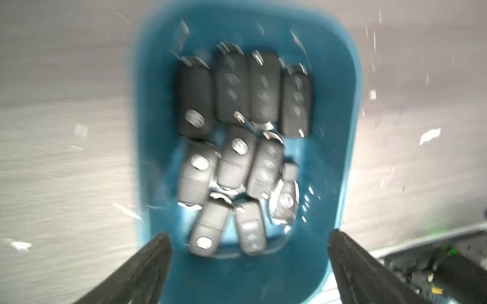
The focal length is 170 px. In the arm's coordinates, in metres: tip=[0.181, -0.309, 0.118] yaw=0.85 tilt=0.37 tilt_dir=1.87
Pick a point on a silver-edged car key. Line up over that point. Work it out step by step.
Silver-edged car key: pixel (239, 149)
Where the gripper would land: (231, 187)
Gap right in the image ≈ 0.009 m
Gap up in the image ≈ 0.036 m
Image right, in the arm's axes = (cos(yaw), sin(yaw)) = (cos(0.85), sin(0.85)) = (0.660, 0.751)
Image up, in the arm's axes = (-sin(yaw), cos(yaw)) = (-0.751, 0.660)
Move = gap right × image right + gap up × image up = 0.009 × (0.660, 0.751) + 0.036 × (-0.751, 0.660) = (-0.021, 0.031) m
New position = tip + move = (0.181, -0.309) + (-0.021, 0.031) = (0.160, -0.278) m
Length of the move = √((-0.021)² + 0.031²) = 0.037 m
Already lined up (within 0.02 m)? 0.037 ≥ 0.02, so no
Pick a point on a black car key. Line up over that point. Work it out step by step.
Black car key: pixel (249, 220)
Where the gripper would land: (231, 187)
Gap right in the image ≈ 0.019 m
Gap up in the image ≈ -0.034 m
Image right, in the arm's axes = (cos(yaw), sin(yaw)) = (cos(0.85), sin(0.85)) = (0.660, 0.751)
Image up, in the arm's axes = (-sin(yaw), cos(yaw)) = (-0.751, 0.660)
Move = gap right × image right + gap up × image up = 0.019 × (0.660, 0.751) + (-0.034) × (-0.751, 0.660) = (0.038, -0.008) m
New position = tip + move = (0.181, -0.309) + (0.038, -0.008) = (0.219, -0.317) m
Length of the move = √(0.038² + (-0.008)²) = 0.039 m
Already lined up (within 0.02 m)? 0.039 ≥ 0.02, so no
